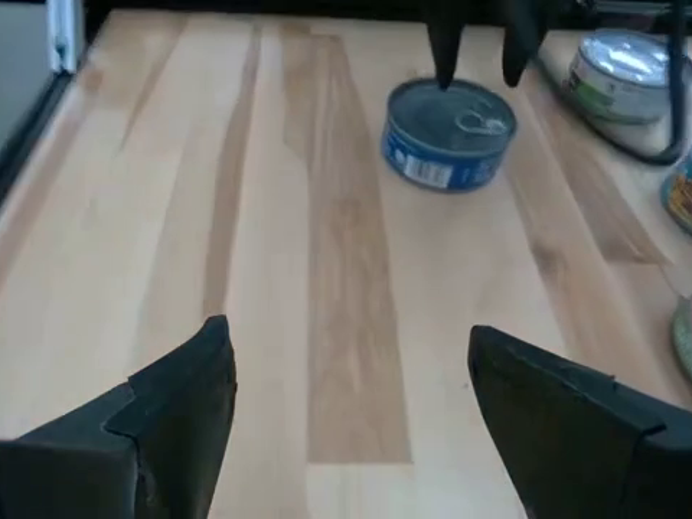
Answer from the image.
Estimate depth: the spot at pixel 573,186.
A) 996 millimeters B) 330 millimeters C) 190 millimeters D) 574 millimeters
B) 330 millimeters
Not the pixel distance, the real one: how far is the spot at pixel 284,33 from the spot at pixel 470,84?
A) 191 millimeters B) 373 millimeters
A) 191 millimeters
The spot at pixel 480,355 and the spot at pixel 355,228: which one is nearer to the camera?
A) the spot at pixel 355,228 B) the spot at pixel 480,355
B) the spot at pixel 480,355
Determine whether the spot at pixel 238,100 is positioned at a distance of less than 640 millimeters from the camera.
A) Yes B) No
A) Yes
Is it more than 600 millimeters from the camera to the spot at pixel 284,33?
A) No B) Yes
A) No
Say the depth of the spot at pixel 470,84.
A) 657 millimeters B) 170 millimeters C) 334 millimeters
C) 334 millimeters
